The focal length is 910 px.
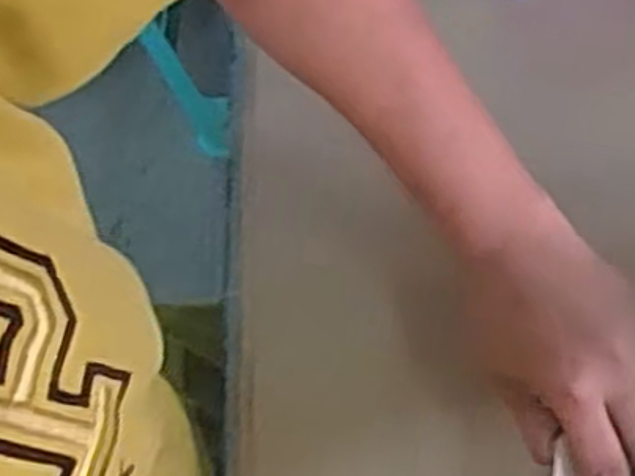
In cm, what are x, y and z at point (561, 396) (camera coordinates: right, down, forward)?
(9.8, 6.4, 35.6)

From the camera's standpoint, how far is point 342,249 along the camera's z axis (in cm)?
46.9

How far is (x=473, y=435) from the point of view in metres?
0.410

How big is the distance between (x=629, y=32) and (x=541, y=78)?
5.8 cm

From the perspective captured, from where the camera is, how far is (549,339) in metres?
0.358

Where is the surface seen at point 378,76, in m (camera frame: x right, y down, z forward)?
(0.028, -0.067, 0.384)

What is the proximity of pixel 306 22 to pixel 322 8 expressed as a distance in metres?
0.010

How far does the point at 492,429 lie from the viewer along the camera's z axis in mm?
407

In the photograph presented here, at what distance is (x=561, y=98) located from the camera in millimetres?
473

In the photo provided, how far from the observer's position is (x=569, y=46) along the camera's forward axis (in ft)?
1.593

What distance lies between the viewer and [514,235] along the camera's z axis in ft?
1.263

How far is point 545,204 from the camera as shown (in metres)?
0.395

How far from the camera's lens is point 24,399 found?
0.808 feet

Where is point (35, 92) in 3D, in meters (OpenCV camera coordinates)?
(-0.080, -0.046, 0.313)
